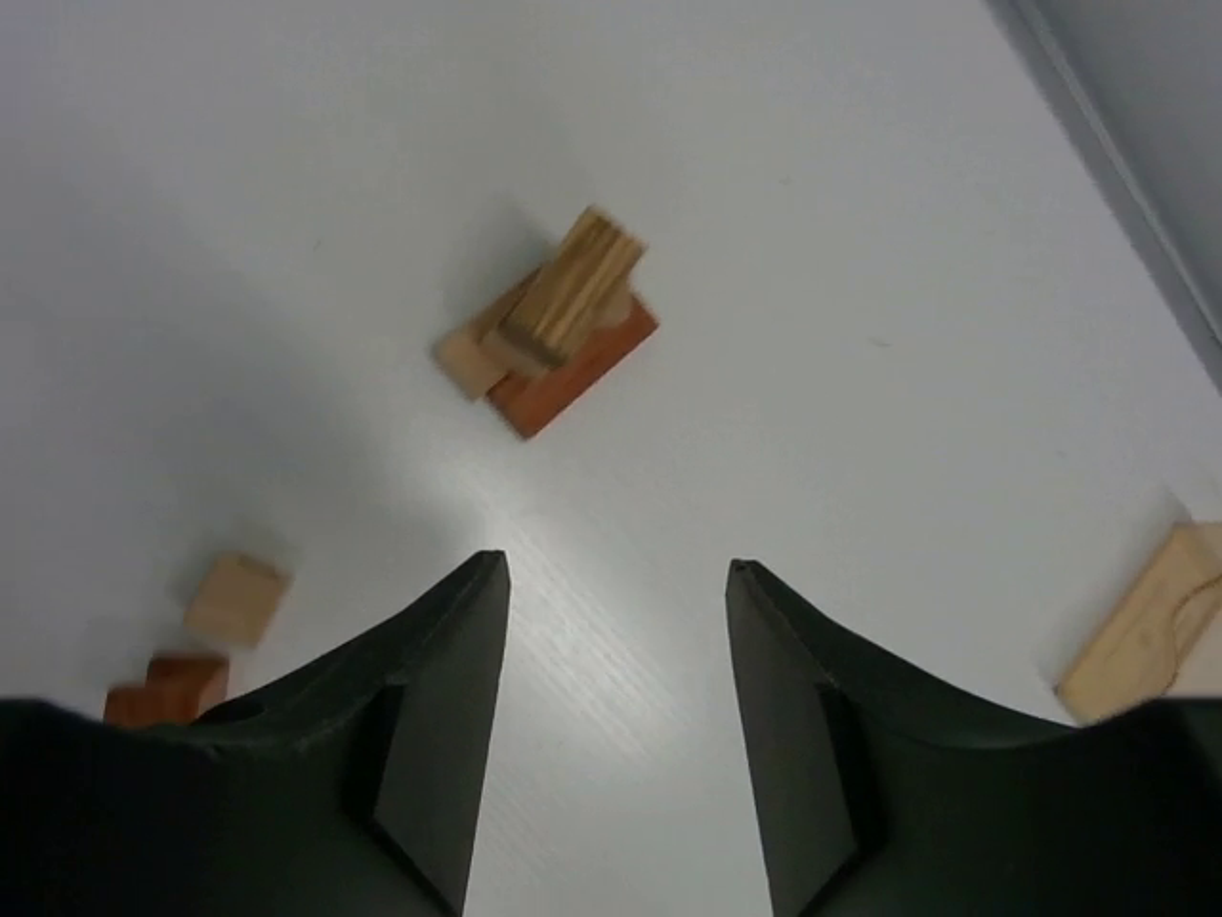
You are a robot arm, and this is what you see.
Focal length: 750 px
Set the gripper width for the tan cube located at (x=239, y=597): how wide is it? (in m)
Close to 0.029 meters.
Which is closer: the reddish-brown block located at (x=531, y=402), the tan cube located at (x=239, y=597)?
Pretty sure it's the tan cube.
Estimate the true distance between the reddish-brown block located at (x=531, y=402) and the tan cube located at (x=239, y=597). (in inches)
Estimated: 5.9 inches.
